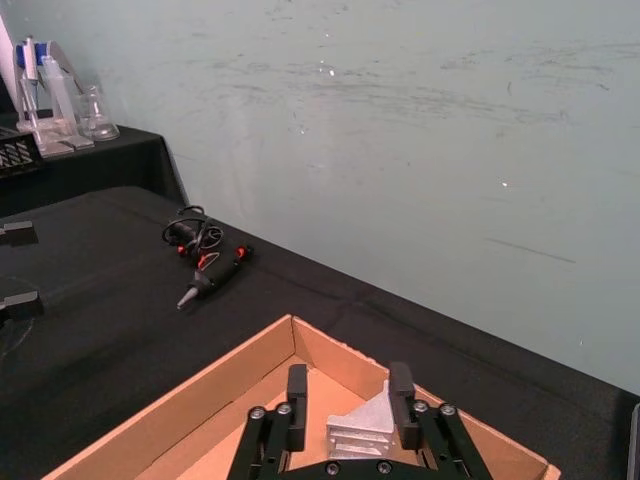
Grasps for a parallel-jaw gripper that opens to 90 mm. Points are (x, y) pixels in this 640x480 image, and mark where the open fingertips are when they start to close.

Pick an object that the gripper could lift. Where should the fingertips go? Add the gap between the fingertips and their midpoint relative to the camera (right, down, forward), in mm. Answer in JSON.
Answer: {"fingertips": [[185, 268], [234, 235]], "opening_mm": 86, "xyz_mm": [-128, 11, 468]}

